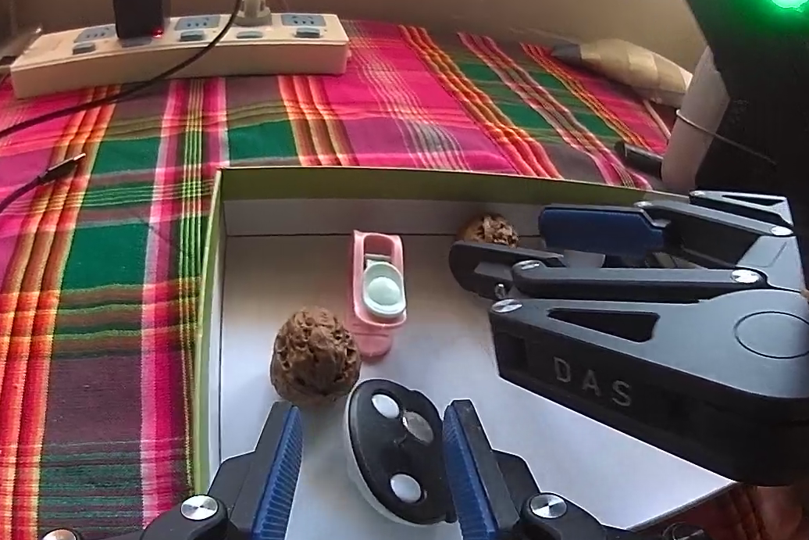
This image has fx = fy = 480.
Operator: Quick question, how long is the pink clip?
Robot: It's 45 mm long.
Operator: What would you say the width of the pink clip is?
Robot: Just about 18 mm.
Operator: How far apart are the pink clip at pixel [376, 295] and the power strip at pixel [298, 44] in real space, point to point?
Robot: ~225 mm
